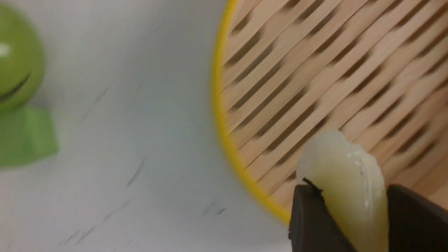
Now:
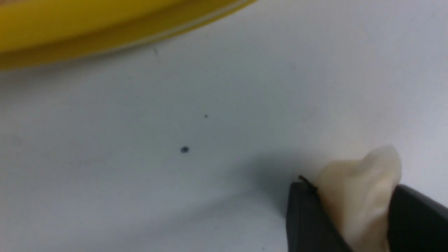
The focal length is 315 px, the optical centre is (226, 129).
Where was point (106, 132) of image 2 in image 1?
out of view
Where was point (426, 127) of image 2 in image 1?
out of view
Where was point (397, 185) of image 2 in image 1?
on the gripper
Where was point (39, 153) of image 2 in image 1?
out of view
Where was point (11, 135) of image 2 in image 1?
out of view
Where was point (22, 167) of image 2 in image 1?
out of view
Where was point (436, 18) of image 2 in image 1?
out of view
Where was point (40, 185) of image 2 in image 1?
out of view
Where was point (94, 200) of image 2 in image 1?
out of view
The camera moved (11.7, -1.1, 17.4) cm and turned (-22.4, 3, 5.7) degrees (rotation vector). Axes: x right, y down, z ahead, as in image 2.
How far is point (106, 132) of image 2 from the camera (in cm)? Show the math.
Same point in image 1: out of view, so can't triangulate
Depth ≈ 10.8 cm
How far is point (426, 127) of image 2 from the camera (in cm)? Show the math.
Same point in image 1: out of view, so can't triangulate
Depth ≈ 11.6 cm
